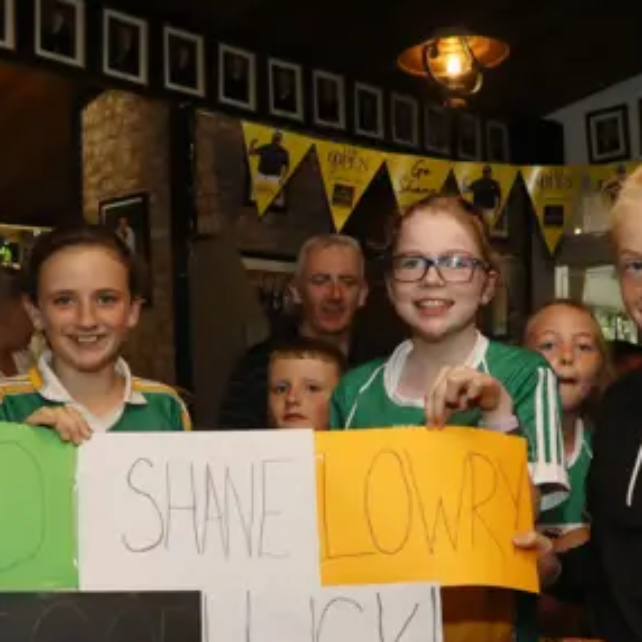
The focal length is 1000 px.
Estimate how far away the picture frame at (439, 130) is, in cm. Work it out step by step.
Edges: (437, 105), (438, 154)
Actual size ≈ 32.1 cm
Size in the image = √((438 − 437)² + (154 − 105)²) = 49 px
Depth = focal length × actual size ÷ size in the image = 1000 × 32.1 ÷ 49 = 655.1 cm
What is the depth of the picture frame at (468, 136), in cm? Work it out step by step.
Edges: (470, 113), (469, 160)
Actual size ≈ 31.2 cm
Size in the image = √((470 − 469)² + (160 − 113)²) = 47 px
Depth = focal length × actual size ÷ size in the image = 1000 × 31.2 ÷ 47 = 663.8 cm
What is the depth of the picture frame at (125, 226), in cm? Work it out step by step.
Edges: (142, 192), (142, 260)
Actual size ≈ 35.4 cm
Size in the image = 260 − 192 = 68 px
Depth = focal length × actual size ÷ size in the image = 1000 × 35.4 ÷ 68 = 520.6 cm
